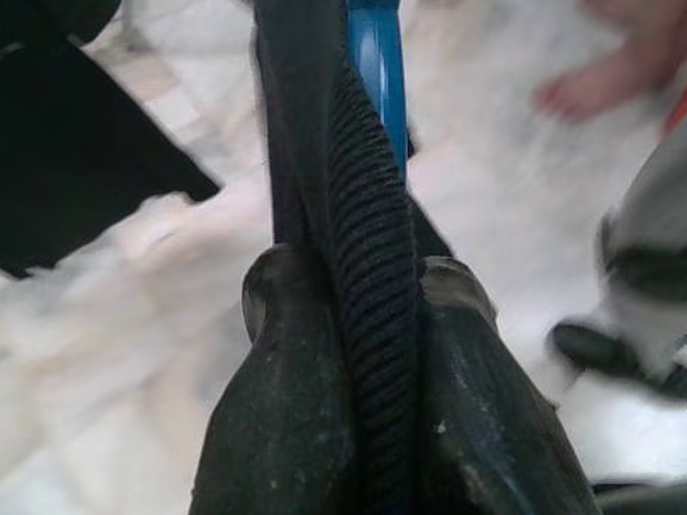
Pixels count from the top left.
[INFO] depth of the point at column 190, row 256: 99.1 cm
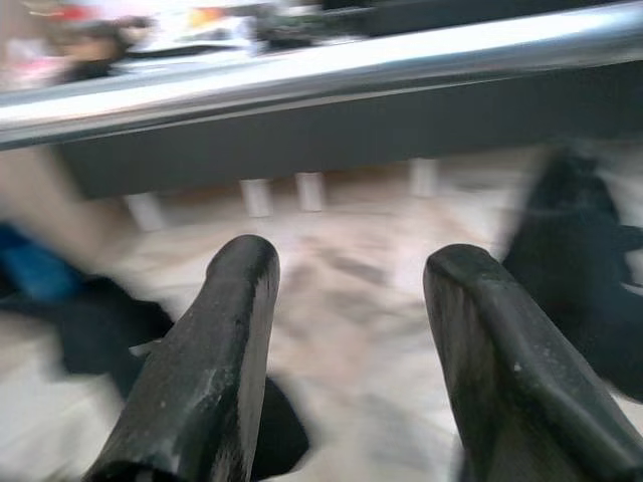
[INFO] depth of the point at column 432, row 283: 9.5 cm
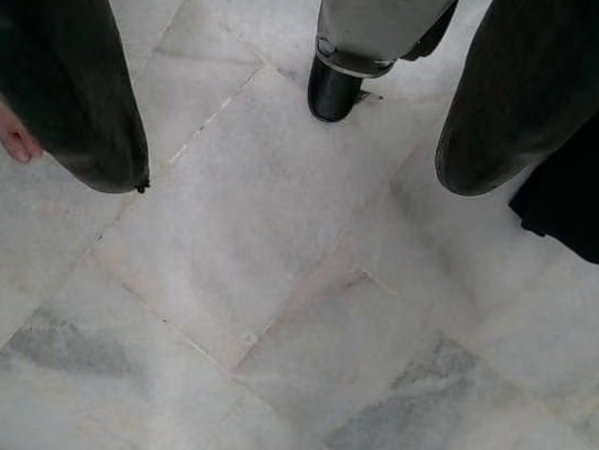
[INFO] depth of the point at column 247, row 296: 65.0 cm
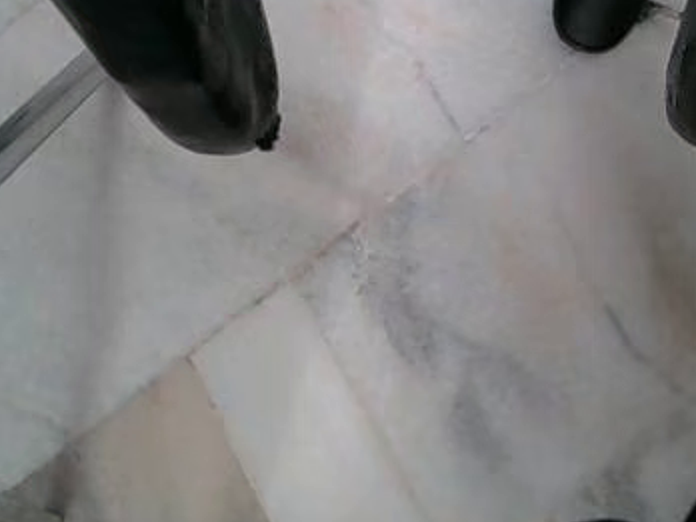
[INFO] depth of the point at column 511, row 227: 64.2 cm
